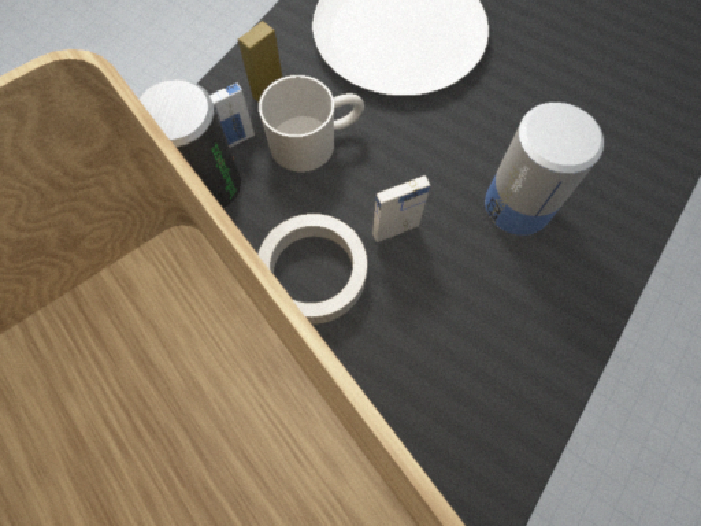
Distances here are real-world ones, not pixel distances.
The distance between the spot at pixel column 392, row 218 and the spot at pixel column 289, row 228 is 96 mm.
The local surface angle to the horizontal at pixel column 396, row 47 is 0°.
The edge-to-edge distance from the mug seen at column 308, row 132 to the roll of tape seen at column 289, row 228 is 62 mm.
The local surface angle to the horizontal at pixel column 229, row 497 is 0°.
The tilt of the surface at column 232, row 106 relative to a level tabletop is 90°.
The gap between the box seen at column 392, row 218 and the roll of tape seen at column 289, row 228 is 18 mm.
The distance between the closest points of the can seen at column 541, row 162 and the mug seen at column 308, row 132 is 146 mm.
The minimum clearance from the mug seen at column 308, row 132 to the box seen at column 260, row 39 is 29 mm.
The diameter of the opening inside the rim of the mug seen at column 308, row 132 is 67 mm.
